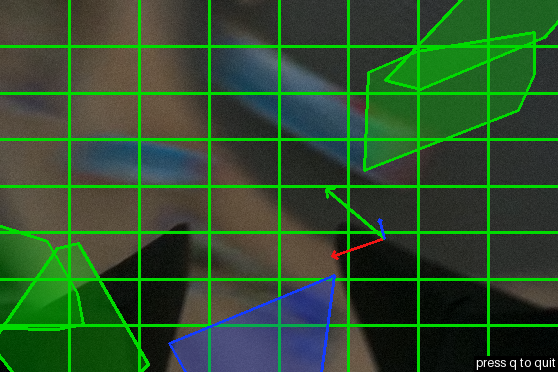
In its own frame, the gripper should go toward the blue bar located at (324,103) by 39 millimeters to the right and 31 millimeters up.
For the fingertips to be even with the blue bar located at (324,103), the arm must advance 104 millimeters.
